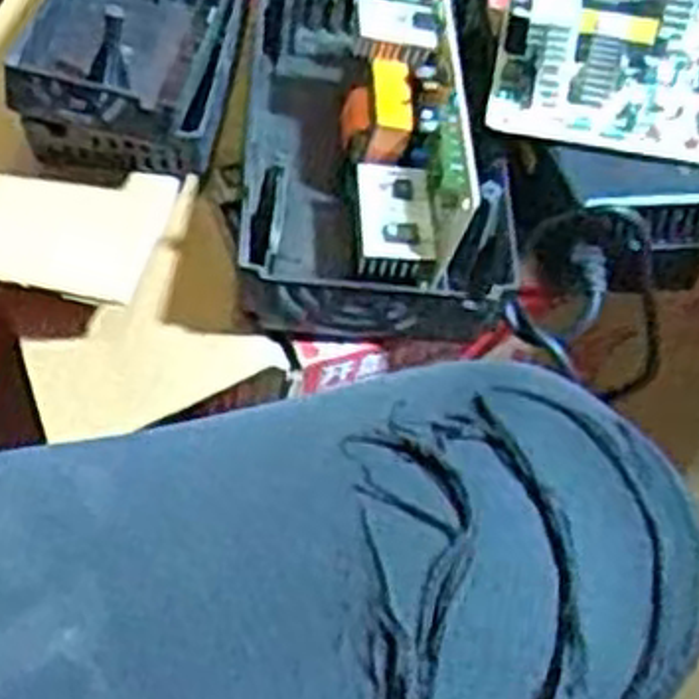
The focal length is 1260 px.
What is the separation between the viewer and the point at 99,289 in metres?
0.575

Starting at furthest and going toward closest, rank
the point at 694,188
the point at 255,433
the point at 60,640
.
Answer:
the point at 694,188 > the point at 255,433 > the point at 60,640

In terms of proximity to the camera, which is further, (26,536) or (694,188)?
(694,188)

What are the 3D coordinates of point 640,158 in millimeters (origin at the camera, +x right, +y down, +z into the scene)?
(132, -87, 579)

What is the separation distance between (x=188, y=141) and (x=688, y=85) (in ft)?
0.791

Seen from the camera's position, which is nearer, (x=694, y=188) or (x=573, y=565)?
(x=573, y=565)

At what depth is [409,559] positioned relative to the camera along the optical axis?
31.3cm

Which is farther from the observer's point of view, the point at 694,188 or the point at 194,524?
the point at 694,188

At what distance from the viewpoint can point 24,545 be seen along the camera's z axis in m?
0.310

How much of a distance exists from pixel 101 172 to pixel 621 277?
252 mm

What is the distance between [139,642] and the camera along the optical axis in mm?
298

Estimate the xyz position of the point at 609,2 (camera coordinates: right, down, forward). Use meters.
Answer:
(0.123, -0.165, 0.602)

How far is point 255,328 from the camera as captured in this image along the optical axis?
577 millimetres

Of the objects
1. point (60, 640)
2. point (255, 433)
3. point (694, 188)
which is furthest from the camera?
point (694, 188)

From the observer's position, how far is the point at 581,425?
1.127 ft

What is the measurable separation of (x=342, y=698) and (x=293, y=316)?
280mm

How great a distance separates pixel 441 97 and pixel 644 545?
0.990 ft

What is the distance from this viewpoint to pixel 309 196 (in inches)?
24.06

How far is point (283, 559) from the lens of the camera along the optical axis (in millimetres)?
311

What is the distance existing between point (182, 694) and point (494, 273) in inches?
11.69

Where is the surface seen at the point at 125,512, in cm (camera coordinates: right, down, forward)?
(-5.7, 4.1, 32.0)

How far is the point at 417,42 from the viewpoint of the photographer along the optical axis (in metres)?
0.599

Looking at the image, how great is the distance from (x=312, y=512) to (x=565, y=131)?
0.321m
